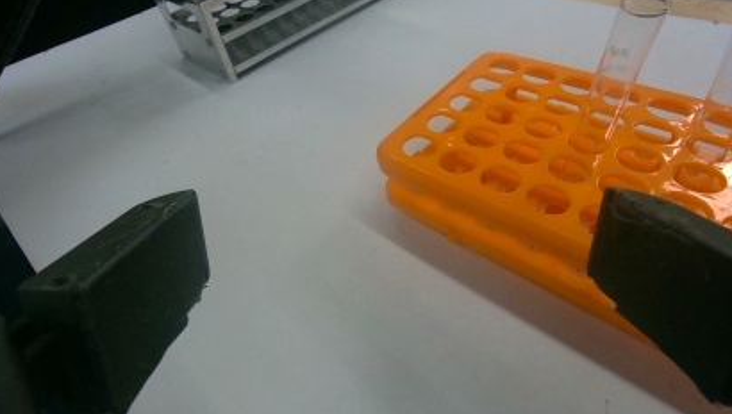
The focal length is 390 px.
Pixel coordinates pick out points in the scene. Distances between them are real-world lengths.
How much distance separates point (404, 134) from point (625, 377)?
0.15m

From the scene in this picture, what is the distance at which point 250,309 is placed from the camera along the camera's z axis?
203 millimetres

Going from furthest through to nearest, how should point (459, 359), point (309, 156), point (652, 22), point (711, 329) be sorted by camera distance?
point (309, 156) → point (459, 359) → point (652, 22) → point (711, 329)

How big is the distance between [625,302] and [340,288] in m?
0.15

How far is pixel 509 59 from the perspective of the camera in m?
0.24

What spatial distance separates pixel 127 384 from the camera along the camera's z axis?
0.06 metres

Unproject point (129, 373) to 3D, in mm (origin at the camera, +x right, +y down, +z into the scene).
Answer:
(-39, 27, 64)

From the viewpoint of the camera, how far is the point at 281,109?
325 millimetres

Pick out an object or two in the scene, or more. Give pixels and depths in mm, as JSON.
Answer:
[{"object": "flat orange plastic tube rack", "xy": [527, 170], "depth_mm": 176}]

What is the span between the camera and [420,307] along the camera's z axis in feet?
0.63

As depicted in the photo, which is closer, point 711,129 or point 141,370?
point 141,370

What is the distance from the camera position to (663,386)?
0.15 metres

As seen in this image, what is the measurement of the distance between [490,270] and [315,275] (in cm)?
9.3

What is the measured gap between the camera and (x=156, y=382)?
183 mm

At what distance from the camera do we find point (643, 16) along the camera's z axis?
0.428 feet

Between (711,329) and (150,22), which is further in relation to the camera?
(150,22)

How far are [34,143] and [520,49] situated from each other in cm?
43.5

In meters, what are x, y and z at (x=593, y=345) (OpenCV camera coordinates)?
(0.100, 0.061, 0.169)
